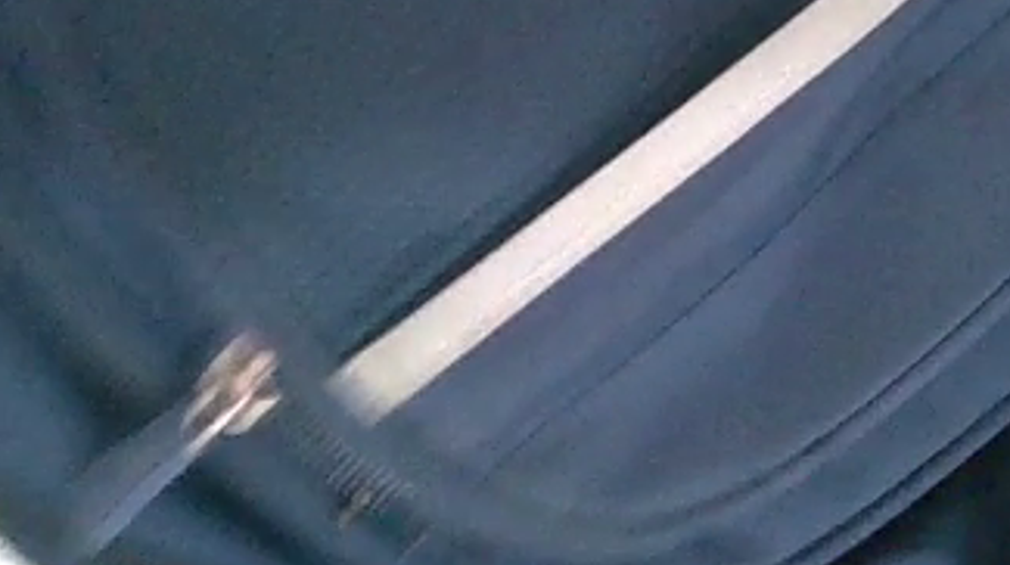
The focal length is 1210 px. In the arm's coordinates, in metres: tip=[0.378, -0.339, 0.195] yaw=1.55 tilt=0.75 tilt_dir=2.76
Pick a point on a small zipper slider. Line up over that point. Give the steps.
Small zipper slider: at (237, 392)
Going straight down, the gripper lands at: (411, 453)
Offset right in the picture ≈ -0.025 m
Offset up in the picture ≈ 0.008 m
Picture right, in the arm's axes = (cos(yaw), sin(yaw)) = (cos(1.55), sin(1.55)) = (0.021, 1.000)
Picture up, in the arm's axes = (-sin(yaw), cos(yaw)) = (-1.000, 0.021)
Move = offset right × picture right + offset up × picture up = -0.025 × (0.021, 1.000) + 0.008 × (-1.000, 0.021) = (-0.009, -0.025) m
Goal = tip + move = (0.378, -0.339) + (-0.009, -0.025) = (0.369, -0.364) m
Length of the move = √((-0.009)² + (-0.025)²) = 0.027 m
Lined up before moving (within 0.02 m)? 0.027 ≥ 0.02, so no
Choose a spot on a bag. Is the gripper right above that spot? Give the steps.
Bag: at (542, 57)
Going straight down, the gripper lands at: (411, 453)
Offset right in the picture ≈ 0.018 m
Offset up in the picture ≈ 0.060 m
Picture right, in the arm's axes = (cos(yaw), sin(yaw)) = (cos(1.55), sin(1.55)) = (0.021, 1.000)
Picture up, in the arm's axes = (-sin(yaw), cos(yaw)) = (-1.000, 0.021)
Move = offset right × picture right + offset up × picture up = 0.018 × (0.021, 1.000) + 0.060 × (-1.000, 0.021) = (-0.060, 0.019) m
Goal = tip + move = (0.378, -0.339) + (-0.060, 0.019) = (0.318, -0.320) m
Length of the move = √((-0.060)² + 0.019²) = 0.063 m
Lined up (within 0.02 m)? 0.063 ≥ 0.02, so no
